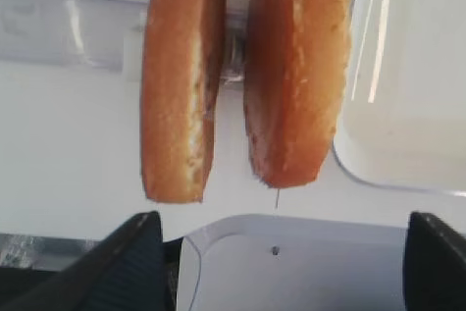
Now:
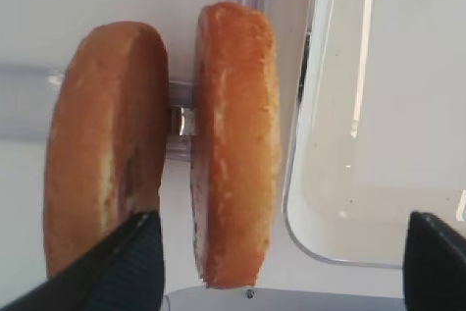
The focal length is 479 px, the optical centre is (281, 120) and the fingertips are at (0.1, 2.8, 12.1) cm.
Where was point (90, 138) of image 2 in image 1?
[183, 25]
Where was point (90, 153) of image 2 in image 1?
[184, 38]
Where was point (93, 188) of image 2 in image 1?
[186, 71]
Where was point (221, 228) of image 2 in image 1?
[295, 112]
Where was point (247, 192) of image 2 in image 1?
[321, 79]
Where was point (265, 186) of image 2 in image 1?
[337, 74]
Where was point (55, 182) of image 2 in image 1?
[154, 65]
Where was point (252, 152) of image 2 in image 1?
[327, 40]
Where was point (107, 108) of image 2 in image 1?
[196, 0]
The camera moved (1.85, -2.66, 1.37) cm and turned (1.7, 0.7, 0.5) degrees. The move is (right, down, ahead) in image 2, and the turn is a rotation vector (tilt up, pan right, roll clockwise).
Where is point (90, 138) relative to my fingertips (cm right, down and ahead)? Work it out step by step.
In image 1: (183, 25)
Lens distortion: small
Without the rotation = (183, 25) rotated by (-1.7, -0.7, -0.5) degrees = (177, 40)
Disparity in y = 40 - 138 = -98 px
Pixels from centre = 40 - 120 = -80 px
Depth = (focal length × move down - pixels from centre × move ahead) / disparity = (479 × (-2.66) - (-80) × 1.37) / (-98) = (-1274.14 - (-109.6)) / (-98) = -1164.54 / (-98) = 11.9 cm
Right of the camera = (x - centre x) × depth / focal length = (90 - 281) × 11.9 / 479 = -4.7 cm
Down from the camera = (y - centre y) × depth / focal length = (138 - 120) × 11.9 / 479 = 0.4 cm
Offset = (right, down, depth) - fingertips = (-4.7, 0.4, 11.9) - (0.1, 2.8, 12.1) = (-4.8, -2.4, -0.2) cm
Between the fingers? no
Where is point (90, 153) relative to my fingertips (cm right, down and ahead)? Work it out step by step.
In image 1: (184, 38)
Lens distortion: small
Without the rotation = (184, 38) rotated by (-1.7, -0.7, -0.5) degrees = (178, 53)
Disparity in y = 53 - 153 = -100 px
Pixels from centre = 53 - 120 = -67 px
Depth = (focal length × move down - pixels from centre × move ahead) / disparity = (479 × (-2.66) - (-67) × 1.37) / (-100) = (-1274.14 - (-91.79)) / (-100) = -1182.35 / (-100) = 11.8 cm
Right of the camera = (x - centre x) × depth / focal length = (90 - 281) × 11.8 / 479 = -4.7 cm
Down from the camera = (y - centre y) × depth / focal length = (153 - 120) × 11.8 / 479 = 0.8 cm
Offset = (right, down, depth) - fingertips = (-4.7, 0.8, 11.8) - (0.1, 2.8, 12.1) = (-4.8, -2.0, -0.3) cm
Between the fingers? no
